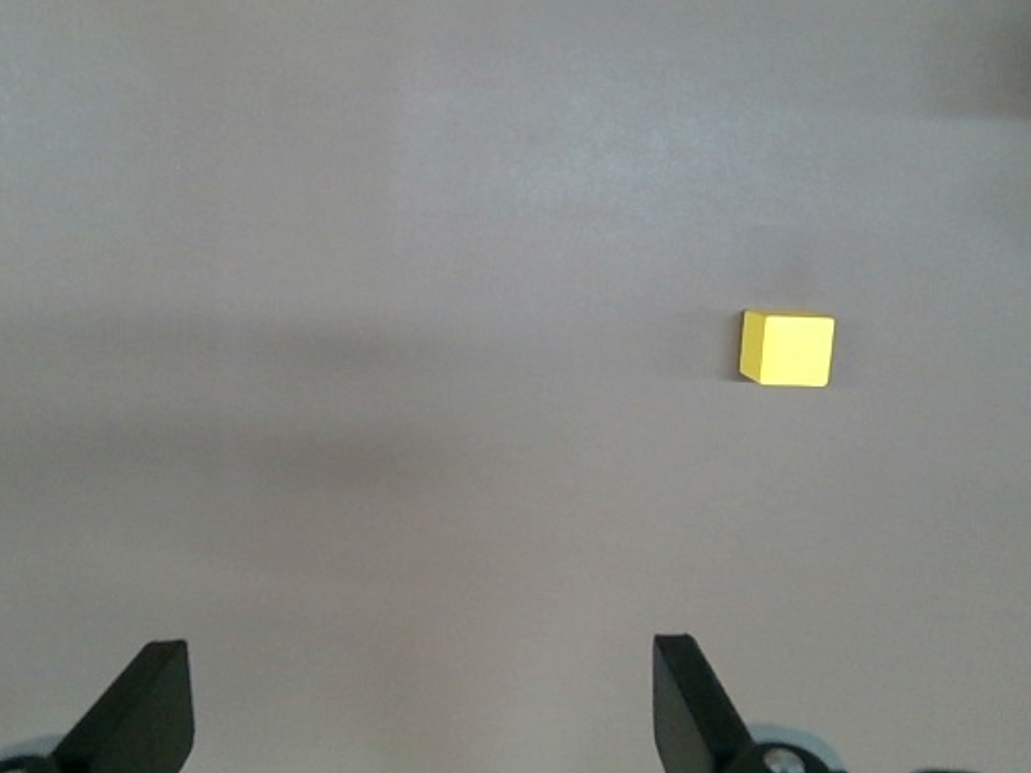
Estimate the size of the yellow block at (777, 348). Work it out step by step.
True size ≈ 6.0 cm
Edge pixels: (743, 347), (830, 351)
Size in pixels = sqrt((830 - 743)^2 + (351 - 347)^2) = 87 px
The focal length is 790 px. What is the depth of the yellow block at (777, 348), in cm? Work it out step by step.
Depth = focal length * true size / size in pixels = 790 * 6.0 / 87 = 54.5 cm
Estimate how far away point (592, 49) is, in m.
0.571
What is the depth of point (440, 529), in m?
0.636
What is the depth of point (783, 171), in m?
0.584
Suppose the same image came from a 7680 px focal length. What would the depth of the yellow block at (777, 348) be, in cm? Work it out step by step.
Depth = focal length * true size / size in pixels = 7680 * 6.0 / 87 = 529.7 cm
